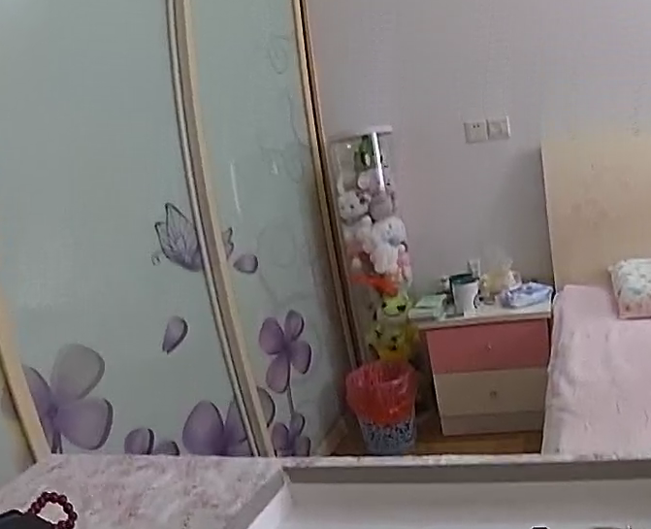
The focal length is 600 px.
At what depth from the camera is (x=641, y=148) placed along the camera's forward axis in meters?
1.95

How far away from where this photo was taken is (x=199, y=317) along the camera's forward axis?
66.02 inches

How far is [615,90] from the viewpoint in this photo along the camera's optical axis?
6.570 feet

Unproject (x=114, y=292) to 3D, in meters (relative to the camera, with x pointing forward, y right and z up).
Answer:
(1.396, -0.514, -0.045)

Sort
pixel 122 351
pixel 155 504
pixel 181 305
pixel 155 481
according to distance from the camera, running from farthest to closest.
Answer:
pixel 181 305 → pixel 122 351 → pixel 155 481 → pixel 155 504

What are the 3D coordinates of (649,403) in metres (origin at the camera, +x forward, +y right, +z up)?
(1.096, 0.673, -0.277)

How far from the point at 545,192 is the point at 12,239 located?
1816 millimetres

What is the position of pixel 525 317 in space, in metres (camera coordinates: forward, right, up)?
(1.915, 0.664, -0.171)

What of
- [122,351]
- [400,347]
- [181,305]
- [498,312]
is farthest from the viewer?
[400,347]

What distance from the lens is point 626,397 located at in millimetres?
1147

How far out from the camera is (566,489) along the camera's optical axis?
355 mm

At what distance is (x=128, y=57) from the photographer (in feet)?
4.92

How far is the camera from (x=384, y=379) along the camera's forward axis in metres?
2.14

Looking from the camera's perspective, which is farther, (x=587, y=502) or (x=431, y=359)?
(x=431, y=359)

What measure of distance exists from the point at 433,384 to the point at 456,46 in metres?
1.32

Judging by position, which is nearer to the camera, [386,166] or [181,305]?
[181,305]

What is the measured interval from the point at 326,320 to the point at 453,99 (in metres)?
1.00

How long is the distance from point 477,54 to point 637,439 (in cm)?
167.6

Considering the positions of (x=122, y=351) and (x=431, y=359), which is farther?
(x=431, y=359)

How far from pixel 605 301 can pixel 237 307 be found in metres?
1.20

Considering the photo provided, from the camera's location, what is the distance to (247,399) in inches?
70.44

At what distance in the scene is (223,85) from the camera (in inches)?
74.27

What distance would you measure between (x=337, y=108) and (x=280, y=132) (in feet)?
1.14
